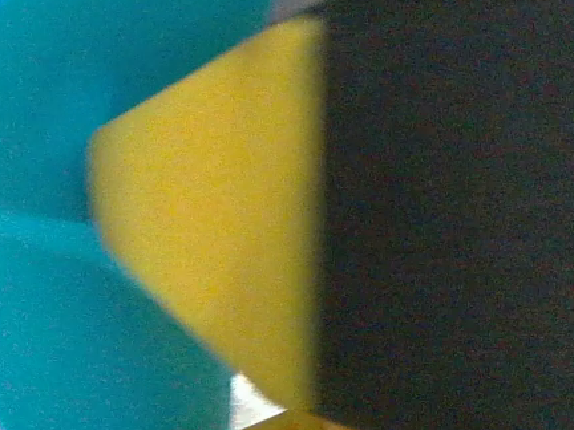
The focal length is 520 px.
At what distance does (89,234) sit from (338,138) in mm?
47

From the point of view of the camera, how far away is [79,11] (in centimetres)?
7.3

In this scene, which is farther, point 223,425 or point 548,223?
point 223,425

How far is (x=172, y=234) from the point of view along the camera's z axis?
0.06m

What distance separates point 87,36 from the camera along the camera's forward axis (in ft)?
0.24

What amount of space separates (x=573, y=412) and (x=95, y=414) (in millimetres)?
66

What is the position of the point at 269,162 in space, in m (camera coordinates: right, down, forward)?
(-0.002, -0.005, 0.046)

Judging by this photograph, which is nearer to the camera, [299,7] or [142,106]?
[142,106]

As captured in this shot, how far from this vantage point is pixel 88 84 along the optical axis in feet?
0.24

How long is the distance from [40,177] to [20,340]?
0.02 meters

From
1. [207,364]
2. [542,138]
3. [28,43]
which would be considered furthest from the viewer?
[207,364]

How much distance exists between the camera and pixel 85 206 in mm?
75

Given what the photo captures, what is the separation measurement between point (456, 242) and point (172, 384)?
6.1cm

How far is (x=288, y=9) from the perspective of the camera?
0.10 m

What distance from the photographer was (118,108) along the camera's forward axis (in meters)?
0.08

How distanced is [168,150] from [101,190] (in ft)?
0.06

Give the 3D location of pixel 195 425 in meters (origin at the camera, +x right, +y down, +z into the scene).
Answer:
(-0.016, 0.037, 0.091)

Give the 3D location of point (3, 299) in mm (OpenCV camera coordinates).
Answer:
(-38, 11, 70)

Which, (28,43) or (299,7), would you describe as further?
(299,7)

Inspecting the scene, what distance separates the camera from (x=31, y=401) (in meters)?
0.07

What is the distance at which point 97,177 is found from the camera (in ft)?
0.23

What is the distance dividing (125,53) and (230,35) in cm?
1.8

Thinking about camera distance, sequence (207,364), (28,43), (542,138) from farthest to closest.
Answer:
(207,364), (28,43), (542,138)
